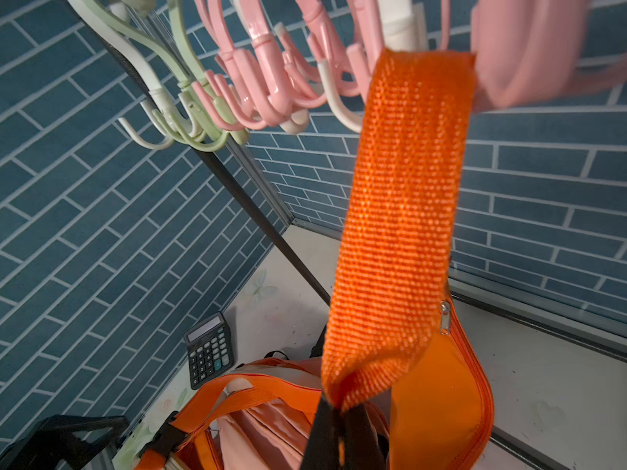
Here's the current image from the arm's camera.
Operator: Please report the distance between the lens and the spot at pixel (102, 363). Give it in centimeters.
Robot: about 64.5 cm
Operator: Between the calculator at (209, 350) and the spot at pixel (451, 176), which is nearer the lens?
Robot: the spot at pixel (451, 176)
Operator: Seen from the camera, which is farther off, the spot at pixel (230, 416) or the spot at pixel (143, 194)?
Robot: the spot at pixel (143, 194)
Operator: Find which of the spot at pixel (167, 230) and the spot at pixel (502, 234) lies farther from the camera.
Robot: the spot at pixel (167, 230)
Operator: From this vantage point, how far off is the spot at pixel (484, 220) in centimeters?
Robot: about 41.3 cm
